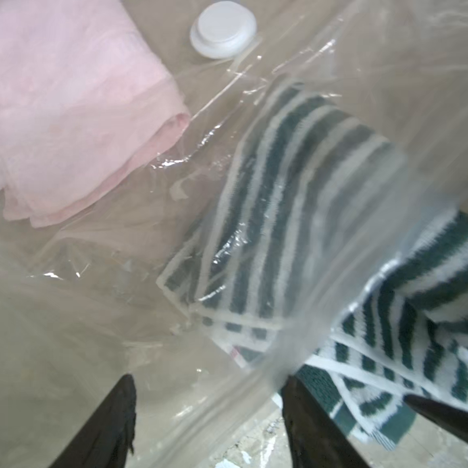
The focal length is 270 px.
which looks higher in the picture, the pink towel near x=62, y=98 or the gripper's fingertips the pink towel near x=62, y=98
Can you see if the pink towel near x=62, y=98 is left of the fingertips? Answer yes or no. yes
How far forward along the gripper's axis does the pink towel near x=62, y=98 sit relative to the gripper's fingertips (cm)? 17.0 centimeters
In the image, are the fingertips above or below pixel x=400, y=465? above
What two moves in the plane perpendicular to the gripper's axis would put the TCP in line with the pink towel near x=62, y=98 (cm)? left: 11.6 centimeters, up: 8.4 centimeters
